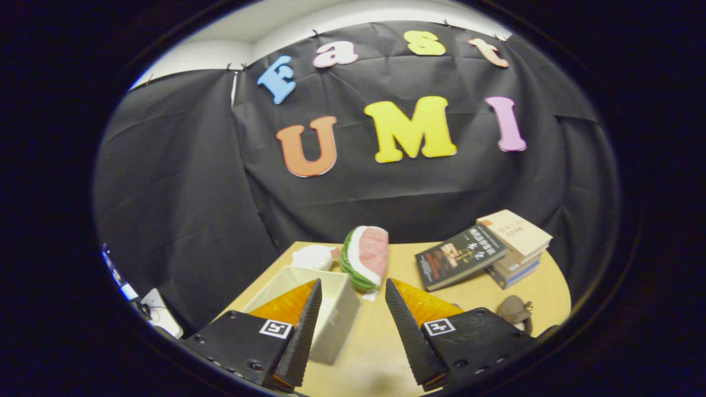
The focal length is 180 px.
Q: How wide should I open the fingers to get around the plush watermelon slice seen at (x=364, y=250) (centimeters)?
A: I'd estimate 14.7 centimeters.
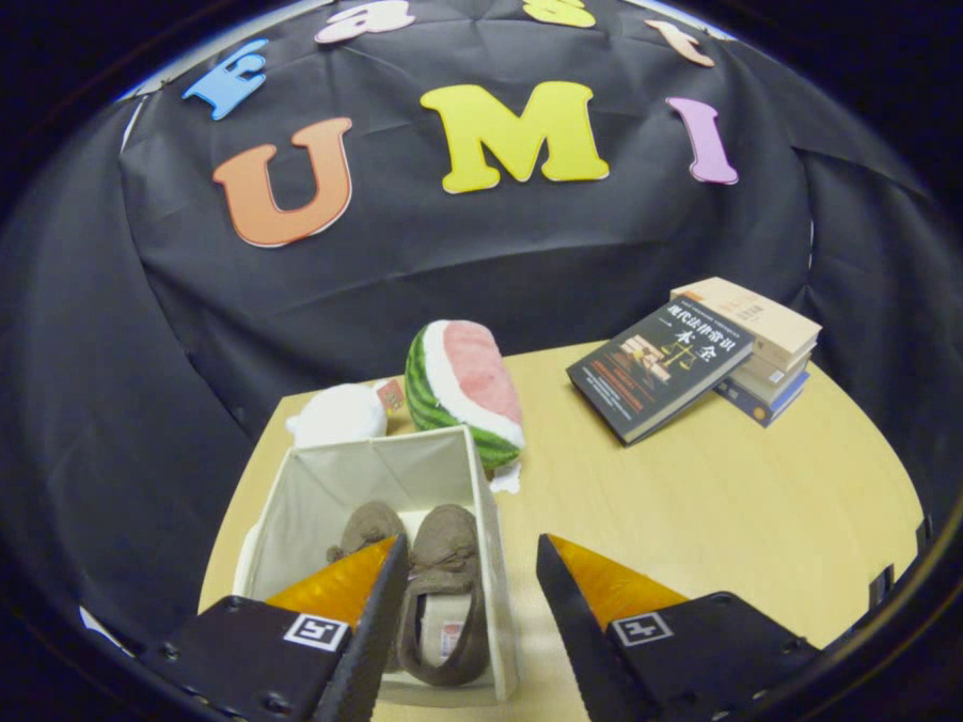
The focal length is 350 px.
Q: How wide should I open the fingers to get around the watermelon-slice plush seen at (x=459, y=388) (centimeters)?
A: I'd estimate 14.4 centimeters.
